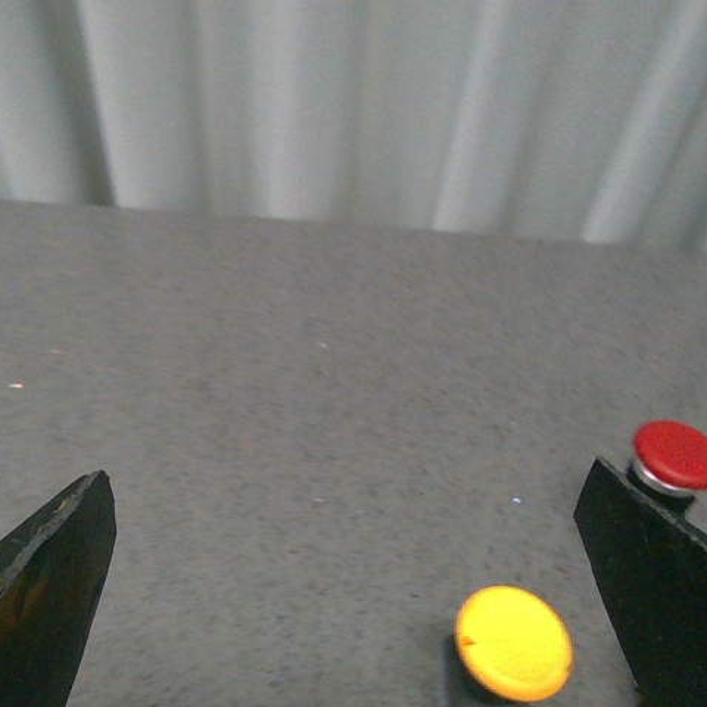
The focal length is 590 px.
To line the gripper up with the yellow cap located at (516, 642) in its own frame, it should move 7.1 cm to the right and 11.3 cm down.
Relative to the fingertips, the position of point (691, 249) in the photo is higher.
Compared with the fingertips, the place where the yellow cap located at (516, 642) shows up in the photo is lower.
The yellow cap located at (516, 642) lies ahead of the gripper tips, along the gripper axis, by 4.7 cm.
